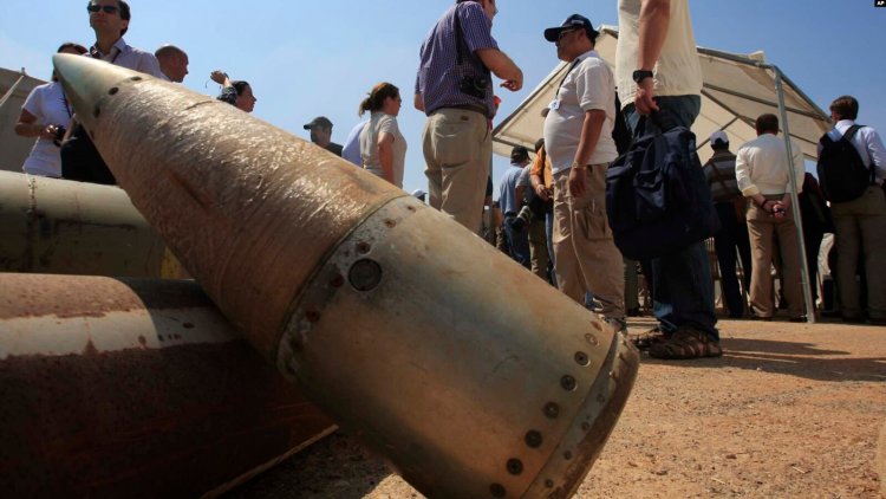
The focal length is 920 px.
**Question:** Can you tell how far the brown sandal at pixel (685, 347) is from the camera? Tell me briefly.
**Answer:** Maybe 4.03 metres.

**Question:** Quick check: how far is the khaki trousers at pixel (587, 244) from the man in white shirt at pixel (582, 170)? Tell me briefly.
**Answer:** Just about 0.35 metres.

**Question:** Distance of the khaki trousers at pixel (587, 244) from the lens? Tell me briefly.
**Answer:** 4.38 metres or so.

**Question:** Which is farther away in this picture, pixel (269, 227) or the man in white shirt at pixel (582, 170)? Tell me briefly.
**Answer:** The man in white shirt at pixel (582, 170), by depth.

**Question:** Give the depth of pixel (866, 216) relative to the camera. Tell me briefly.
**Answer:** Looks like 6.45 metres.

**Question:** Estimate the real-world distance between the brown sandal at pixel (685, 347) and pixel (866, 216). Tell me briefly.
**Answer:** It comes to 3.16 metres.

